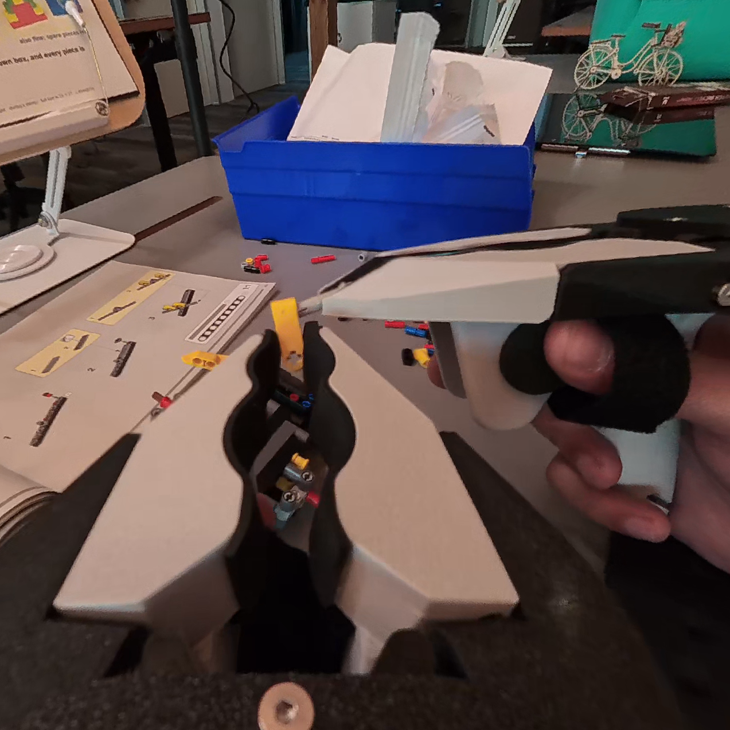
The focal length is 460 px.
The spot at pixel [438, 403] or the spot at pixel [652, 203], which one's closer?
The spot at pixel [438, 403]
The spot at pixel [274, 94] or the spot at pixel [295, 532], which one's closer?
The spot at pixel [295, 532]
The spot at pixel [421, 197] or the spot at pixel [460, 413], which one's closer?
The spot at pixel [460, 413]
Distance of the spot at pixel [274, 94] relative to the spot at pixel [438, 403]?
222.0 in
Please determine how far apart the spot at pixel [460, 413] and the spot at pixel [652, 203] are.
16.5 in
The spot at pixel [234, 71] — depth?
190.5 in
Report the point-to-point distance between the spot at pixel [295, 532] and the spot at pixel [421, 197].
12.6 in
